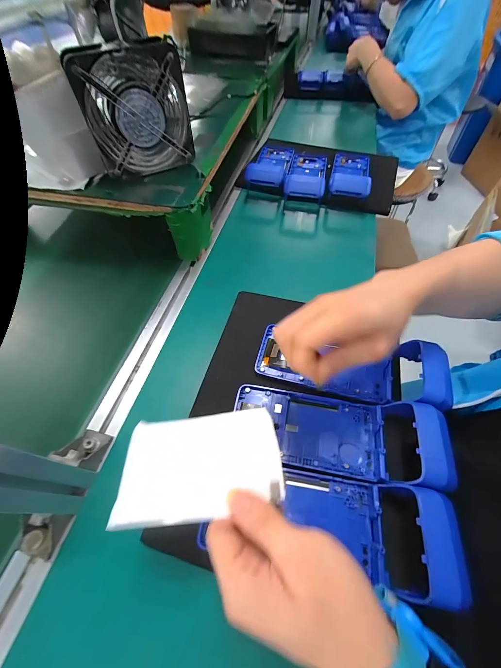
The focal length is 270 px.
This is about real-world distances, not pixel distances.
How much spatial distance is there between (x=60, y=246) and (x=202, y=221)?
10.67 inches

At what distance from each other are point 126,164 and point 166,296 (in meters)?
0.218

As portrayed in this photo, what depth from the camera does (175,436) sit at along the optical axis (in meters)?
0.239

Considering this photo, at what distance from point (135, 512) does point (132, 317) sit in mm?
471

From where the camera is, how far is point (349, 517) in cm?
26.7

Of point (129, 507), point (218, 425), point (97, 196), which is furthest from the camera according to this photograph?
point (97, 196)

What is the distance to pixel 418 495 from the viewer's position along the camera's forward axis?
24.4cm

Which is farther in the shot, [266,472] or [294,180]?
[294,180]

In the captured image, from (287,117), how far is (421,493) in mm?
1074

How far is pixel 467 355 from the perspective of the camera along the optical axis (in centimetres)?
67.2

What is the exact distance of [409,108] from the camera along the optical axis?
801 mm

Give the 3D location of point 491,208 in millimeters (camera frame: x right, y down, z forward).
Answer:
(1140, -595, 1299)

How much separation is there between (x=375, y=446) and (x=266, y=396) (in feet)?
0.434

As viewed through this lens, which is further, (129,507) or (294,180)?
(294,180)

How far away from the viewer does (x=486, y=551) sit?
0.208m

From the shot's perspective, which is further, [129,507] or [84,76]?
[84,76]

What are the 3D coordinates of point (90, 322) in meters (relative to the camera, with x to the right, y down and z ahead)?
(-0.340, -0.025, 0.581)

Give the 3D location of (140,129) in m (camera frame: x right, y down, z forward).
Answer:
(-0.167, -0.309, 0.413)

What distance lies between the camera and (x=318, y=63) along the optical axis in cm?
128.6

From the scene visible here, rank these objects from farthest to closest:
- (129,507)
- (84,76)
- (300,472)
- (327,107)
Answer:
(327,107)
(84,76)
(300,472)
(129,507)

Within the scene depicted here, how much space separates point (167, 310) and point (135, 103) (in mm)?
299

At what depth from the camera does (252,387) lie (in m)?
0.344

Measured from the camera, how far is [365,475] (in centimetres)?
28.5
